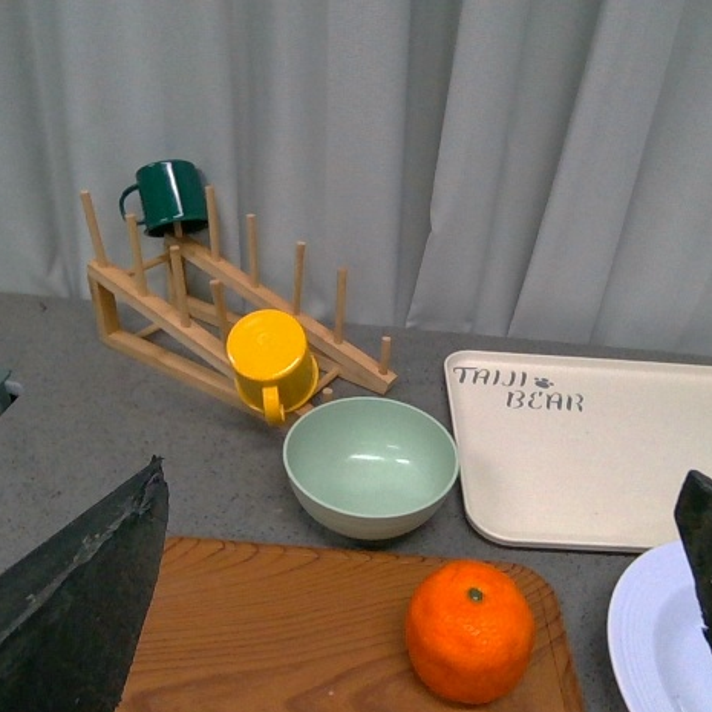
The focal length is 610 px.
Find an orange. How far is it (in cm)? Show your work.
Location: (469, 619)
Endpoints: (470, 561), (470, 703)
Size in the image = 703 - 561 = 142 px
Physical size: about 7.7 cm
Distance = focal length * physical size / size in the image = 610 * 7.7 / 142 = 33.1 cm
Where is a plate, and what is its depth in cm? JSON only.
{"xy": [676, 692], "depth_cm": 36.8}
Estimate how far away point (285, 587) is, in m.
0.42
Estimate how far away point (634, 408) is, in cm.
64.4
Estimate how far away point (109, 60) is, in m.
0.62
